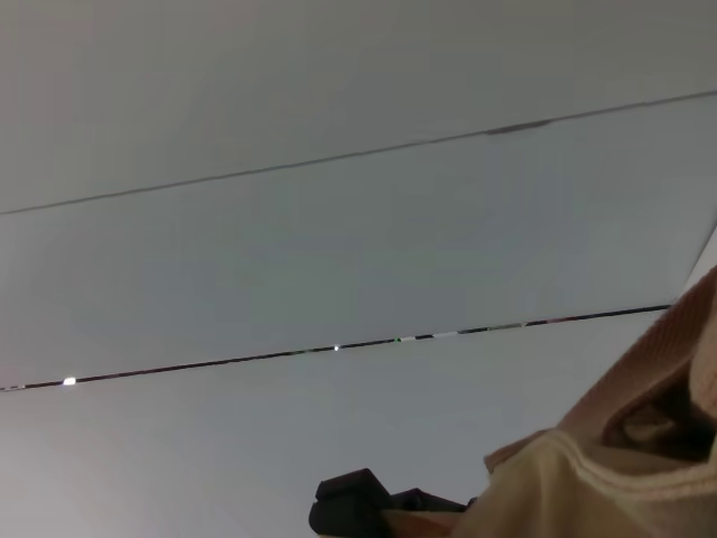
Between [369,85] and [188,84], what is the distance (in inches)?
4.89

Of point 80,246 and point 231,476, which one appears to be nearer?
point 80,246

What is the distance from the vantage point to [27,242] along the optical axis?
2.068 ft

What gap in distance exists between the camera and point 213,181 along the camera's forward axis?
0.563m

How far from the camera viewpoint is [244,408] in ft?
2.937

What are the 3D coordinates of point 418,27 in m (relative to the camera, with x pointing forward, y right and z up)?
(0.435, 0.033, 0.155)

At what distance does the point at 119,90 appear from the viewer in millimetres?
469

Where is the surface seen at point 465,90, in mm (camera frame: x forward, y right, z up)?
(486, 71, 129)

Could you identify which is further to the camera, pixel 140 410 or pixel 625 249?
pixel 140 410

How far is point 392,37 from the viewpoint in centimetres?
44.1

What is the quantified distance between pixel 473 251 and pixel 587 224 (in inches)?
4.42

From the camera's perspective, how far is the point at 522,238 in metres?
0.674

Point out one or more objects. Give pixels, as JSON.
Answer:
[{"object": "bag", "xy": [605, 471]}]

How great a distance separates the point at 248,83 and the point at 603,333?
1.869 feet

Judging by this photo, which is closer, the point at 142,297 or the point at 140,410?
the point at 142,297

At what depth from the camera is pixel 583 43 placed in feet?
1.483

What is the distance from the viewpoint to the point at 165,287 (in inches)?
28.49

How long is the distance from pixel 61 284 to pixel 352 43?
43.2 centimetres
